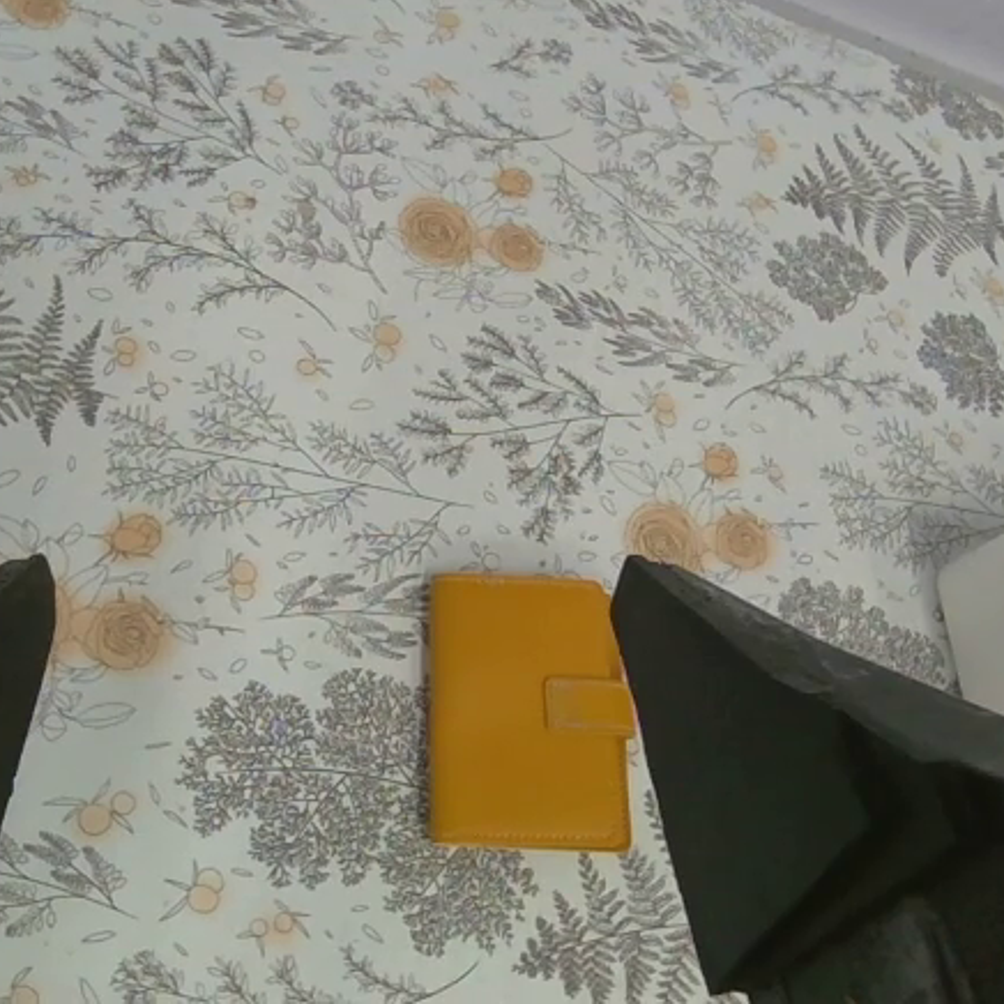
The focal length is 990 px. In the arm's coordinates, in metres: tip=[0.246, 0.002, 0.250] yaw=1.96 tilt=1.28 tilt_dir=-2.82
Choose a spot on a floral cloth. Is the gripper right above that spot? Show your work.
Floral cloth: pixel (411, 254)
Spot straight below the gripper: (196, 762)
Gap right in the image ≈ 0.085 m
Gap up in the image ≈ 0.235 m
Image right, in the arm's axes = (cos(yaw), sin(yaw)) = (cos(1.96), sin(1.96)) = (-0.379, 0.925)
Image up, in the arm's axes = (-sin(yaw), cos(yaw)) = (-0.925, -0.379)
Move = gap right × image right + gap up × image up = 0.085 × (-0.379, 0.925) + 0.235 × (-0.925, -0.379) = (-0.250, -0.010) m
Target = tip + move = (0.246, 0.002) + (-0.250, -0.010) = (-0.004, -0.008) m
Length of the move = √((-0.250)² + (-0.010)²) = 0.250 m
Lined up (within 0.02 m)? 0.250 ≥ 0.02, so no
